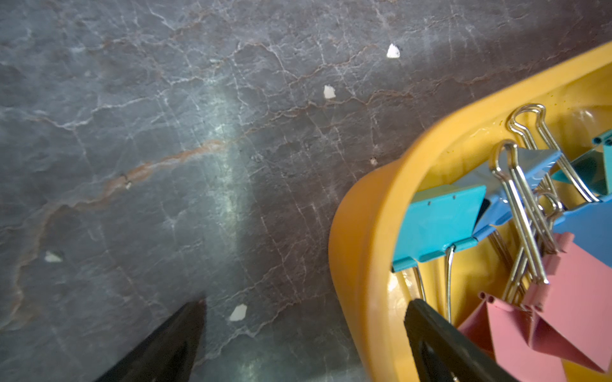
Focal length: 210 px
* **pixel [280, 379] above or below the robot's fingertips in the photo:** below
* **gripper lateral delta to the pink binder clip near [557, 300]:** 116 millimeters right
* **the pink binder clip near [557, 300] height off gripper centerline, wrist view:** 2 millimeters up
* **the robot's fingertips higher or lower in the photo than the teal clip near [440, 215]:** lower
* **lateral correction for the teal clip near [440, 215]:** right
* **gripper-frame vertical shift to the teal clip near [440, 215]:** 33 millimeters up
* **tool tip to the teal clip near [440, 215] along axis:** 21 millimeters
